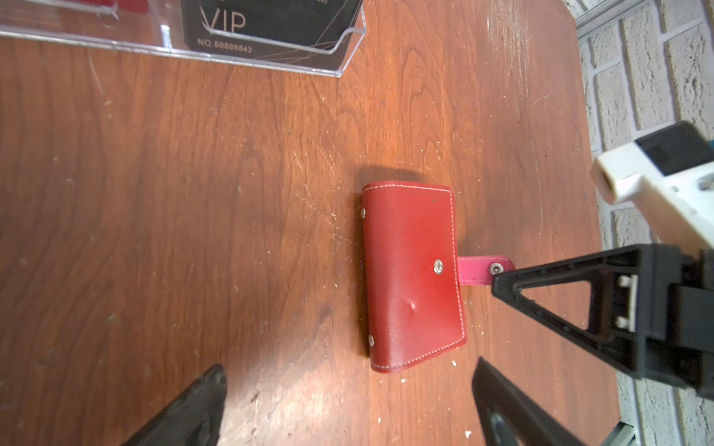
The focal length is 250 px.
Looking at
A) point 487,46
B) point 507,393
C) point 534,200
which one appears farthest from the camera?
point 534,200

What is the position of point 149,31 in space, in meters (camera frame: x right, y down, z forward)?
(-0.088, -0.082, 0.109)

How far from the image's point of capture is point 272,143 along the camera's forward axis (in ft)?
0.456

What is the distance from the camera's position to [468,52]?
0.874ft

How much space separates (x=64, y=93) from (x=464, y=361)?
11.04 inches

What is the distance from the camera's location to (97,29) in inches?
4.00

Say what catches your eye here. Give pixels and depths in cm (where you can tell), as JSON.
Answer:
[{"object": "VIP card", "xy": [238, 26], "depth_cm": 11.8}, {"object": "clear acrylic rack", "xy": [339, 65]}]

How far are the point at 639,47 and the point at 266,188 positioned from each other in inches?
29.09

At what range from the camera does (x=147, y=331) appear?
10.2 cm

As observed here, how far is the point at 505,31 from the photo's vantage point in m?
0.322

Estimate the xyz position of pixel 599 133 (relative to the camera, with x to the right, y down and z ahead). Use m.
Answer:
(0.505, -0.186, 0.502)

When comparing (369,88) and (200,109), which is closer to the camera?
(200,109)

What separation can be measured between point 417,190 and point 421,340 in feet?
0.285

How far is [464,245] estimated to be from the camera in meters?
0.227

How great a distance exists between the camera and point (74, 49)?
9.9 cm

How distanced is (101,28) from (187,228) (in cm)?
8.3

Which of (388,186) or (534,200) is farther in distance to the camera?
(534,200)

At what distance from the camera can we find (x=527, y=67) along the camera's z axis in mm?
347
